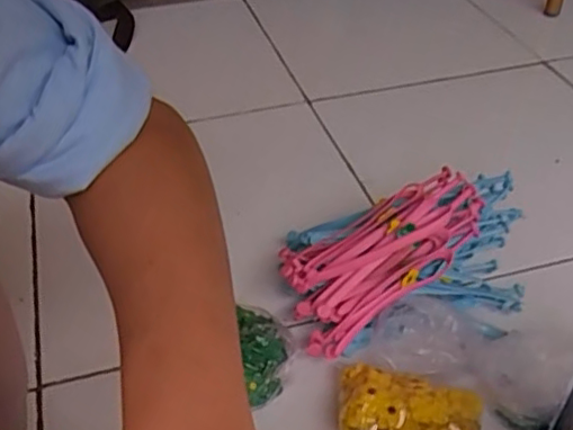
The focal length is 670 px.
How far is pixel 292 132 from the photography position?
950 mm

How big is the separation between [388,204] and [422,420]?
8.39 inches

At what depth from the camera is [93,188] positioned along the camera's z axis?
0.945 feet

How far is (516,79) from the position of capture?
1.007 metres

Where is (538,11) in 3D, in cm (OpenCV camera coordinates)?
(41.4, -33.4, 110.9)

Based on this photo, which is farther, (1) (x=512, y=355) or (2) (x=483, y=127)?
(2) (x=483, y=127)

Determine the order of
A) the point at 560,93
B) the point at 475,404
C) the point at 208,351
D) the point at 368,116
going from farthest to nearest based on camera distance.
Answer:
the point at 368,116 → the point at 560,93 → the point at 475,404 → the point at 208,351

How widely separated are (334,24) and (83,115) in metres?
0.935

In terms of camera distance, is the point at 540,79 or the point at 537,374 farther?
the point at 540,79

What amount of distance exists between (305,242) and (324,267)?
0.169 ft

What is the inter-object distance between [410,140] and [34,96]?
2.822 feet

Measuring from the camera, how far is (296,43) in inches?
44.54

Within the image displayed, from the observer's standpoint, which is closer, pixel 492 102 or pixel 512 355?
pixel 512 355

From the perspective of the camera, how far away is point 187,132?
0.344 metres

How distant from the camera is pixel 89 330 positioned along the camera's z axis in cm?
67.1

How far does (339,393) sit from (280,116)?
479 mm

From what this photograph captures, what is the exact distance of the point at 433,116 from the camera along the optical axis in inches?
40.91

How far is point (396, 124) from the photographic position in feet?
3.487

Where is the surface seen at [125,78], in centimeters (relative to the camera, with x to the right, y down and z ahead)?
(-7.1, -6.1, 29.6)

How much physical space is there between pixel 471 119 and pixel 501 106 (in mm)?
49

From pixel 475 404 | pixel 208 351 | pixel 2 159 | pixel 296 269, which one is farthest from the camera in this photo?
pixel 296 269

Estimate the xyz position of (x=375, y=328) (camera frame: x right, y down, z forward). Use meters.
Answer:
(0.084, 0.107, 0.635)

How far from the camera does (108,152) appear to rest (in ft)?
0.955
